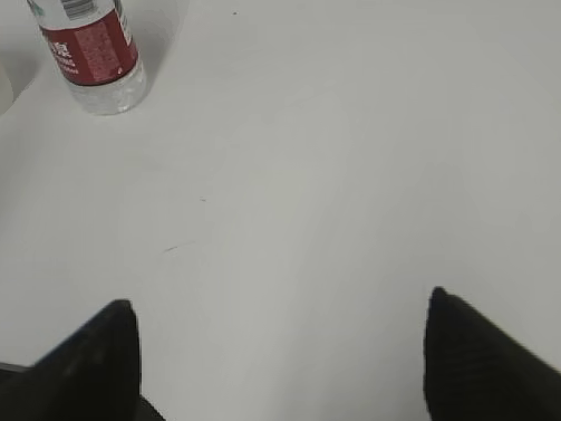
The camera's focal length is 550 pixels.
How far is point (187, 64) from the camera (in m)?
0.496
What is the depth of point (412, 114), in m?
0.447
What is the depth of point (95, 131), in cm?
45.3
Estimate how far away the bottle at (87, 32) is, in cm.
40.1
